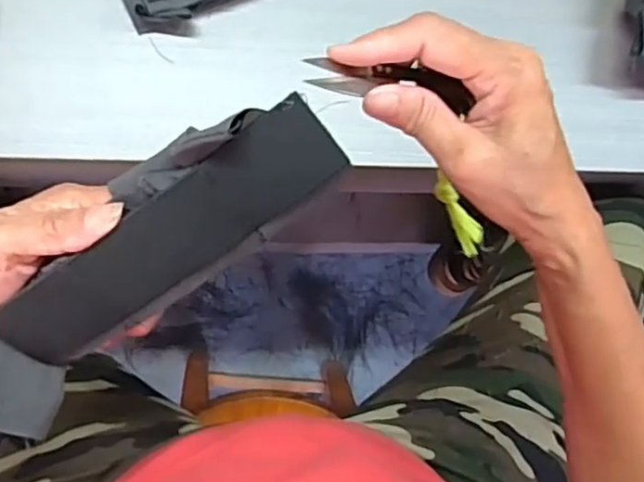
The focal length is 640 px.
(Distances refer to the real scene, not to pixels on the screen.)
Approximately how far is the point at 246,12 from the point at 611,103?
0.961 ft

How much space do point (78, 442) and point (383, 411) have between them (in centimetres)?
23.6

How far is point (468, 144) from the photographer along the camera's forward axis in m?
0.27

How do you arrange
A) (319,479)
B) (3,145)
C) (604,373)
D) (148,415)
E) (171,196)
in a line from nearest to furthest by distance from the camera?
1. (171,196)
2. (604,373)
3. (319,479)
4. (3,145)
5. (148,415)

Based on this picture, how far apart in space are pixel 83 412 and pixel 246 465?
177 millimetres

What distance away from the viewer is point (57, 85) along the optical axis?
44.7 centimetres

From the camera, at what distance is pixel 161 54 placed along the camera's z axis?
46.1 centimetres

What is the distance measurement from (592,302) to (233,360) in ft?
3.00

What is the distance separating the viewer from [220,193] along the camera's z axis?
276mm

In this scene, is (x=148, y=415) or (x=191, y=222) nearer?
(x=191, y=222)

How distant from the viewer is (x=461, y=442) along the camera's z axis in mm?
489

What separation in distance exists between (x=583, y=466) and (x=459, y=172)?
0.610ft

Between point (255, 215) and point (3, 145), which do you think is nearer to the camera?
point (255, 215)

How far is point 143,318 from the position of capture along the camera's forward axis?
0.31 meters

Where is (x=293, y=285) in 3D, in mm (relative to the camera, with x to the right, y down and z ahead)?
(-51, 83, 1186)

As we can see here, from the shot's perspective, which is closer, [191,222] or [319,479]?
[191,222]

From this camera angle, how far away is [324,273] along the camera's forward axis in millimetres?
1180

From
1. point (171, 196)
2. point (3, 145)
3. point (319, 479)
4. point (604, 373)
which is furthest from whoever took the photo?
point (3, 145)

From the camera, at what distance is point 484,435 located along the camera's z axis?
489 millimetres

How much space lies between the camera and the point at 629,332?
0.30 meters

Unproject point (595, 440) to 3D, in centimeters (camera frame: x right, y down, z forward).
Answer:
(14.4, 10.5, 32.8)

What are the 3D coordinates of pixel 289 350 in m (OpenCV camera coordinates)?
(-0.059, 0.202, 1.167)

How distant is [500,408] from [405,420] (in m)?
0.08
